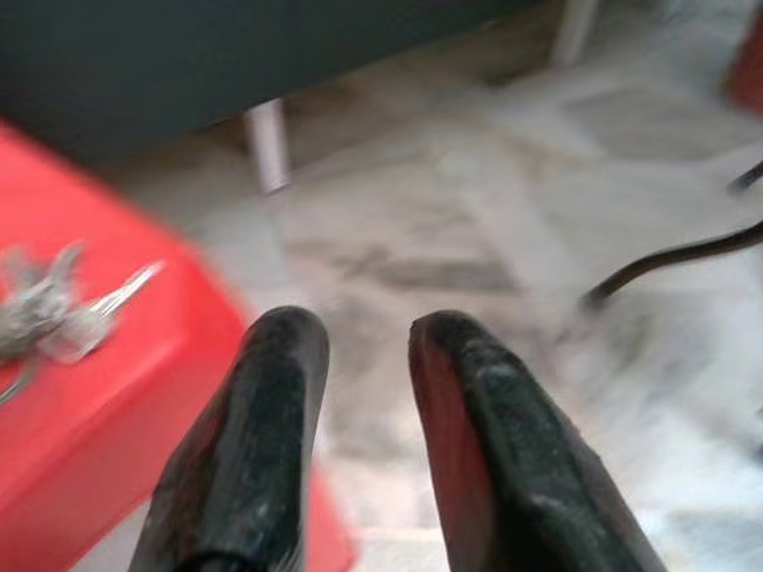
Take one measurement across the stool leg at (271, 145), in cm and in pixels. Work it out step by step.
Real size ≈ 5.3 cm
Endpoints: (253, 148), (286, 144)
Size in pixels = √((286 - 253)² + (148 - 144)²) = 33 px
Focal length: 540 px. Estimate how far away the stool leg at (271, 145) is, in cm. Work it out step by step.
Depth = focal length × real size / size in pixels = 540 × 5.3 / 33 = 86.7 cm
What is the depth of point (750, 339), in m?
0.755
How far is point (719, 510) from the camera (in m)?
0.594
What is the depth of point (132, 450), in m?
0.205
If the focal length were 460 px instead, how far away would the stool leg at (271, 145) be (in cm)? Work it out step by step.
Depth = focal length × real size / size in pixels = 460 × 5.3 / 33 = 73.9 cm
